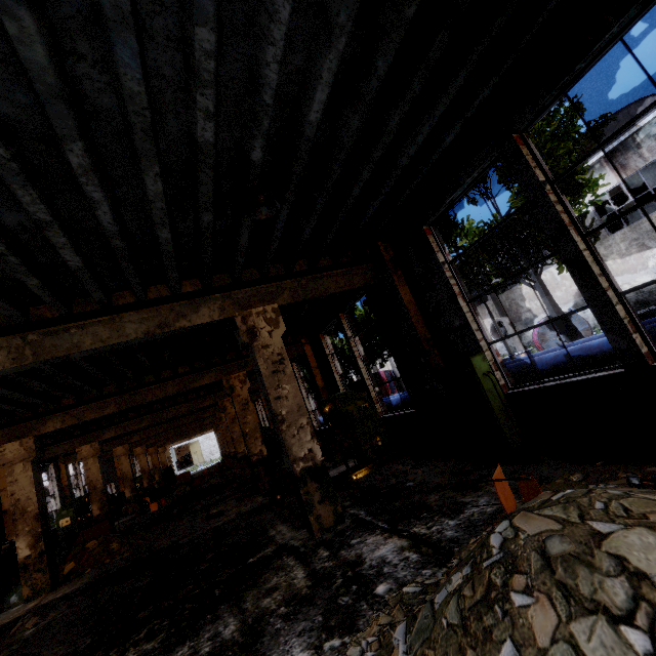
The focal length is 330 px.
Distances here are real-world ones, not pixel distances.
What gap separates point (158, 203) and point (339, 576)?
184 inches

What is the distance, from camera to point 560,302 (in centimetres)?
2469

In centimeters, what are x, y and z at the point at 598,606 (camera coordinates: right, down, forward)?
(132, 136, 161)

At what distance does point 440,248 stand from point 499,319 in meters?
26.5

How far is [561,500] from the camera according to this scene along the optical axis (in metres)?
2.33

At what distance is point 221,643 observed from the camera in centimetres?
337

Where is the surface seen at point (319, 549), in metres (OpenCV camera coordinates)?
(-0.12, 3.17, 4.69)

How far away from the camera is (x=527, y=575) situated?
1.95 meters

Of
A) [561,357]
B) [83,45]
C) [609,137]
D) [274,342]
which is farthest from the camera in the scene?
[561,357]

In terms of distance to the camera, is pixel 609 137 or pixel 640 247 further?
pixel 640 247

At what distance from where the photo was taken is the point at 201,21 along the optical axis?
221cm

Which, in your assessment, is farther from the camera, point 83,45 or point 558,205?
point 558,205

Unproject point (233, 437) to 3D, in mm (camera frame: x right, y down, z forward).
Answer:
(-4688, 5398, 16219)

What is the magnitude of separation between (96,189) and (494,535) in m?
4.50

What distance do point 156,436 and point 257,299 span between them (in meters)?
24.4

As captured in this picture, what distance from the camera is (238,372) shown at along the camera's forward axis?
38.0 feet

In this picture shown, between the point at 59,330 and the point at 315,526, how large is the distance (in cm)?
491

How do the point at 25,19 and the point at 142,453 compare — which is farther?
the point at 142,453

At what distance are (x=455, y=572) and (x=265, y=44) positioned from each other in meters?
4.35

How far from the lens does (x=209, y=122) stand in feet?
9.55

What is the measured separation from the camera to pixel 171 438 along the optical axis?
3106 cm

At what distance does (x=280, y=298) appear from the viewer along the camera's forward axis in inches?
251

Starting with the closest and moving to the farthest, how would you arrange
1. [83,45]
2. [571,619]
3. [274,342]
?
[571,619] < [83,45] < [274,342]
